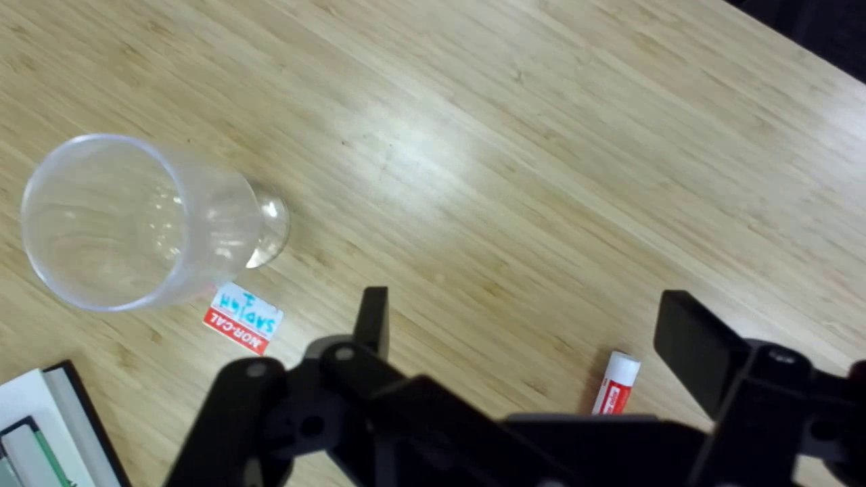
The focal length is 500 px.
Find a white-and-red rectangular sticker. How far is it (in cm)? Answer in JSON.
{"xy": [241, 316], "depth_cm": 35.9}
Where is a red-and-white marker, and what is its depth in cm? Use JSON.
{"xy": [624, 366], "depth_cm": 31.6}
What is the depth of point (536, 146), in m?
0.333
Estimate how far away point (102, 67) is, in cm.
35.5
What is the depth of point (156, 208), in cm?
27.7
